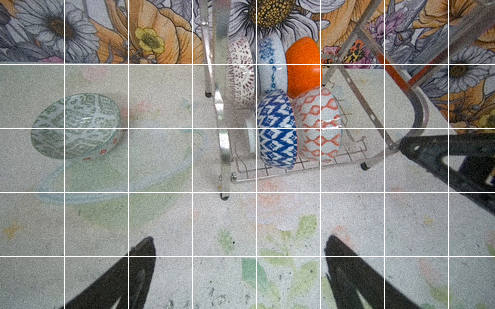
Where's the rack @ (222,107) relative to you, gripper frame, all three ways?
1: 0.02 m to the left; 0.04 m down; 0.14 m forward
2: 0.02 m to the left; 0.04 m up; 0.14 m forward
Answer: 2
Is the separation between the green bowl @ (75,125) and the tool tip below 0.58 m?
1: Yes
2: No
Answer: 1
